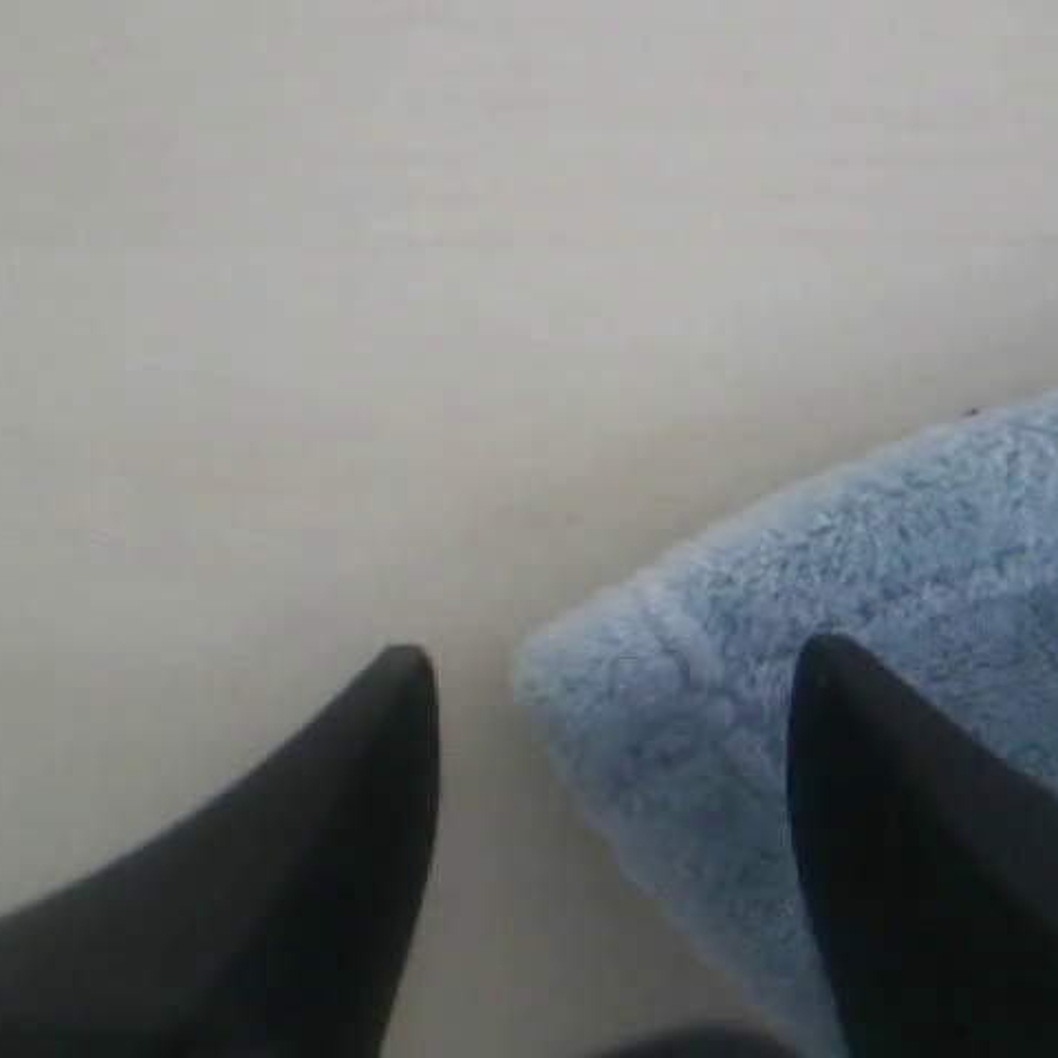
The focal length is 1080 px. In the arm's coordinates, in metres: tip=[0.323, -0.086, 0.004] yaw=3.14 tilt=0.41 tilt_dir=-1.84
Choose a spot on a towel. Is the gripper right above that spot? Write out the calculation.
Towel: at (1017, 571)
Going straight down, the gripper lands at: (618, 748)
Gap right in the picture ≈ 0.049 m
Gap up in the picture ≈ 0.021 m
Picture right, in the arm's axes = (cos(yaw), sin(yaw)) = (cos(3.14), sin(3.14)) = (-1.000, 0.002)
Picture up, in the arm's axes = (-sin(yaw), cos(yaw)) = (-0.002, -1.000)
Move = gap right · picture right + gap up · picture up = 0.049 · (-1.000, 0.002) + 0.021 · (-0.002, -1.000) = (-0.049, -0.021) m
Goal = tip + move = (0.323, -0.086) + (-0.049, -0.021) = (0.274, -0.107) m
Distance to move = √((-0.049)² + (-0.021)²) = 0.053 m
Lined up (within 0.02 m)? 0.053 ≥ 0.02, so no
